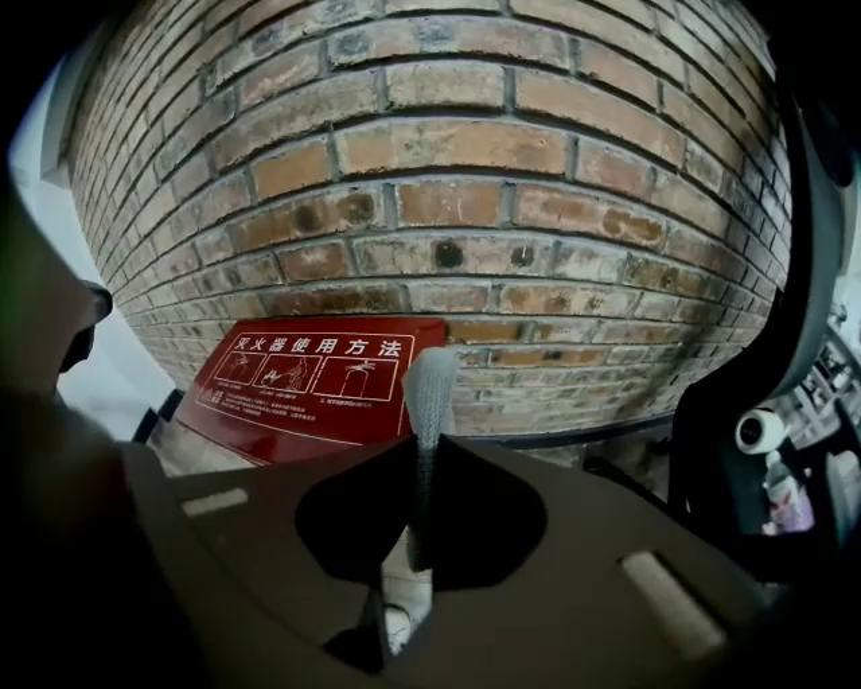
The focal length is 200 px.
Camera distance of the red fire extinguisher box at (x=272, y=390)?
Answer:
7.2 inches
